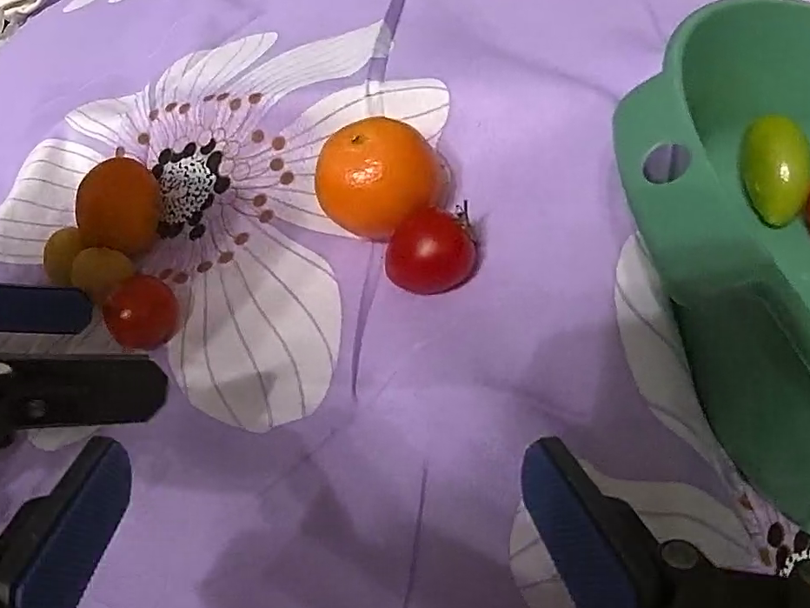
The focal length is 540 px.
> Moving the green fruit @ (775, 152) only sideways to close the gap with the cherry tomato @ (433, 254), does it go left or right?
Left
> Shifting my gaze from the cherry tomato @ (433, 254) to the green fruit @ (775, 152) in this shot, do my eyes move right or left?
Right
